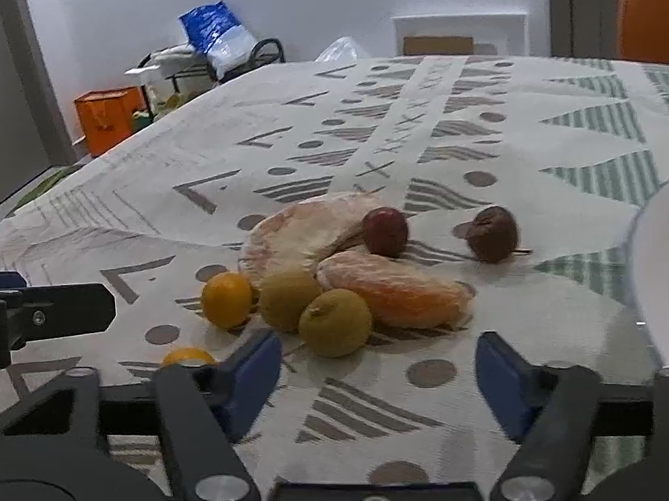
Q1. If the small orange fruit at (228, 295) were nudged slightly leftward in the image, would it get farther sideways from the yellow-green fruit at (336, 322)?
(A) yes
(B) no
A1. A

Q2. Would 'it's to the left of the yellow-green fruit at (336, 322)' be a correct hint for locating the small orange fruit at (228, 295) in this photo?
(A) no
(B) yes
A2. B

